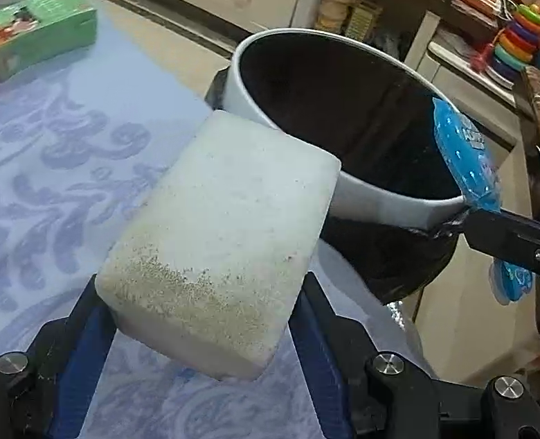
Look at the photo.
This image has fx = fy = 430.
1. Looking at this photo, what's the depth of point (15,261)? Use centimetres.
about 16.3 centimetres
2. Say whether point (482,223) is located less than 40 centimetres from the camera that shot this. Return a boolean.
true
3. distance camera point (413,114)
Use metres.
about 0.361 metres
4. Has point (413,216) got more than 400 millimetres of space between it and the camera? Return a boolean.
false
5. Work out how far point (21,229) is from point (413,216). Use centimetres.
about 20.3 centimetres
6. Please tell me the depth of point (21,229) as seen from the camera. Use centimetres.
about 17.2 centimetres
